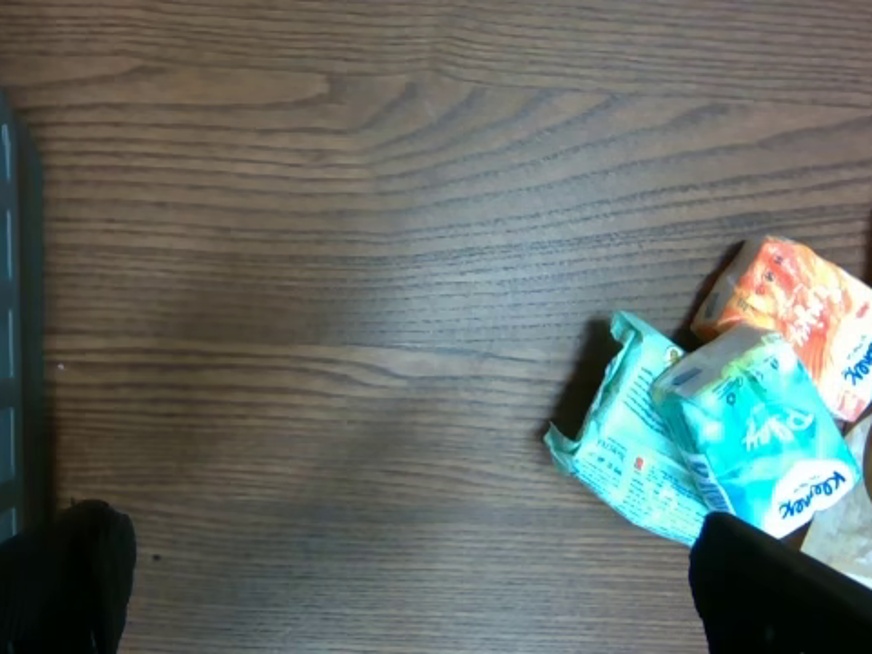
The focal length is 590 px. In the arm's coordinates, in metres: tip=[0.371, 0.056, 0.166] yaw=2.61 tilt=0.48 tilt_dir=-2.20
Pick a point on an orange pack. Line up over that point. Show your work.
Orange pack: pixel (782, 291)
Spot straight below the gripper: (386, 410)
Error right in the picture ≈ 0.168 m
Error up in the picture ≈ 0.054 m
Picture right, in the arm's axes = (cos(yaw), sin(yaw)) = (cos(2.61), sin(2.61)) = (-0.862, 0.507)
Picture up, in the arm's axes = (-sin(yaw), cos(yaw)) = (-0.507, -0.862)
Move = error right · picture right + error up · picture up = 0.168 · (-0.862, 0.507) + 0.054 · (-0.507, -0.862) = (-0.172, 0.039) m
Target = tip + move = (0.371, 0.056) + (-0.172, 0.039) = (0.199, 0.095) m
Distance to move = √((-0.172)² + 0.039²) = 0.176 m
Lined up before moving (within 0.02 m)? 0.176 ≥ 0.02, so no
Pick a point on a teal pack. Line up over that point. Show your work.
Teal pack: pixel (774, 469)
Spot straight below the gripper: (386, 410)
Error right in the picture ≈ 0.148 m
Error up in the picture ≈ -0.016 m
Picture right, in the arm's axes = (cos(yaw), sin(yaw)) = (cos(2.61), sin(2.61)) = (-0.862, 0.507)
Picture up, in the arm's axes = (-sin(yaw), cos(yaw)) = (-0.507, -0.862)
Move = error right · picture right + error up · picture up = 0.148 · (-0.862, 0.507) + (-0.016) · (-0.507, -0.862) = (-0.119, 0.089) m
Target = tip + move = (0.371, 0.056) + (-0.119, 0.089) = (0.252, 0.145) m
Distance to move = √((-0.119)² + 0.089²) = 0.149 m
Lined up before moving (within 0.02 m)? 0.149 ≥ 0.02, so no
